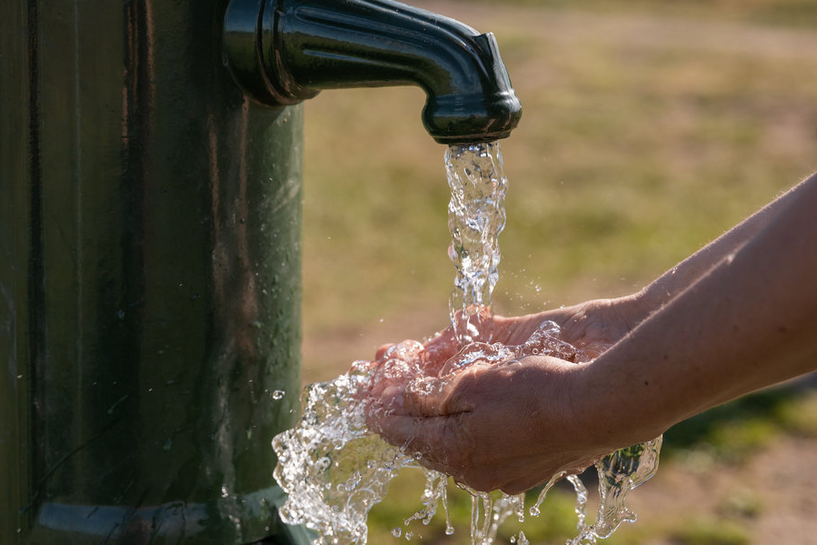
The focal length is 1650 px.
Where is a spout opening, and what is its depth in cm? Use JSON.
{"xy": [472, 117], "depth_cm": 103.4}
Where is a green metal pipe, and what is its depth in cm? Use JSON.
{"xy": [363, 51], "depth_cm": 105.4}
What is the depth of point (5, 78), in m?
1.073
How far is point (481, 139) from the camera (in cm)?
104.9
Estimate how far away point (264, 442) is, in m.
1.149
